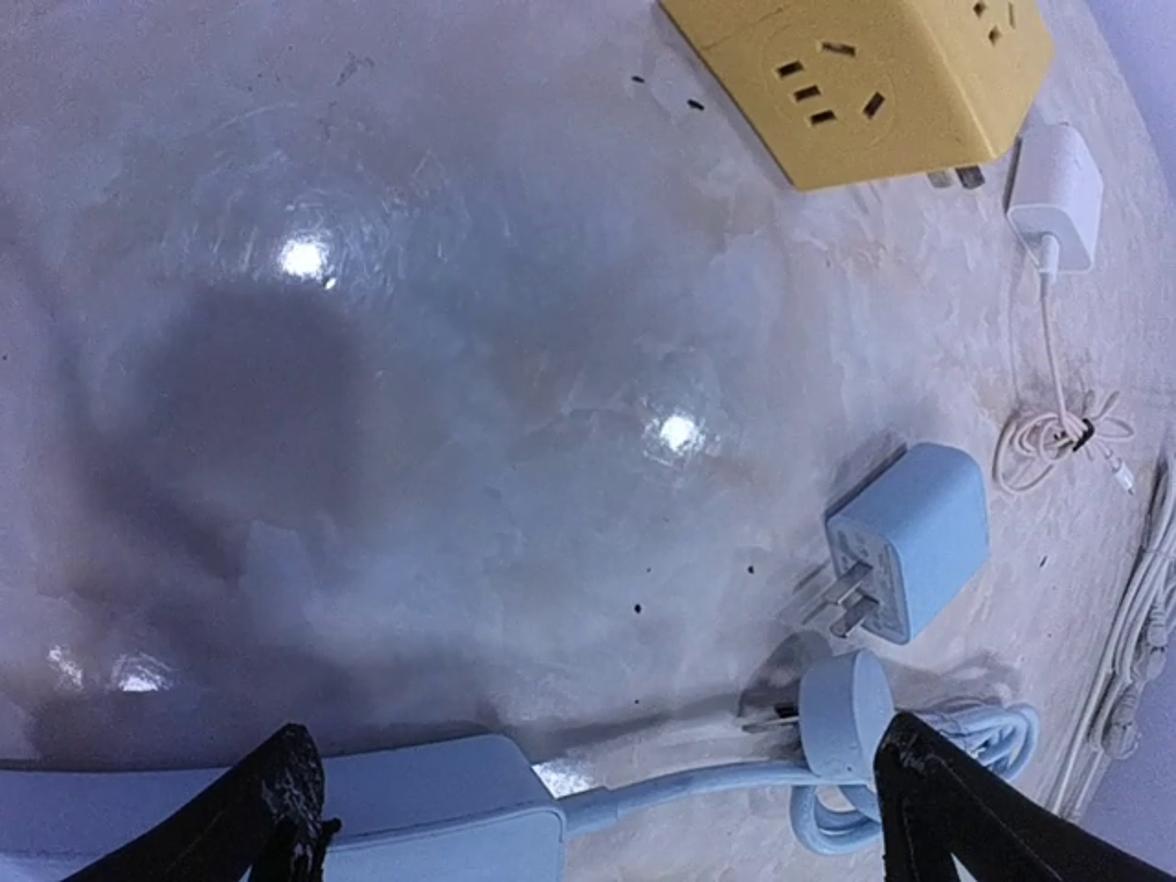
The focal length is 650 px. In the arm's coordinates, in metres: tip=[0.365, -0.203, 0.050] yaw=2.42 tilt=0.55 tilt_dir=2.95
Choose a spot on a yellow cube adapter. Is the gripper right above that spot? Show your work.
Yellow cube adapter: at (859, 90)
Where the gripper would land: (499, 649)
Offset right in the picture ≈ 0.064 m
Offset up in the picture ≈ 0.114 m
Picture right, in the arm's axes = (cos(yaw), sin(yaw)) = (cos(2.42), sin(2.42)) = (-0.751, 0.661)
Picture up, in the arm's axes = (-sin(yaw), cos(yaw)) = (-0.661, -0.751)
Move = offset right · picture right + offset up · picture up = 0.064 · (-0.751, 0.661) + 0.114 · (-0.661, -0.751) = (-0.123, -0.043) m
Goal = tip + move = (0.365, -0.203) + (-0.123, -0.043) = (0.242, -0.246) m
Distance to move = √((-0.123)² + (-0.043)²) = 0.130 m
Lined up (within 0.02 m)? 0.130 ≥ 0.02, so no
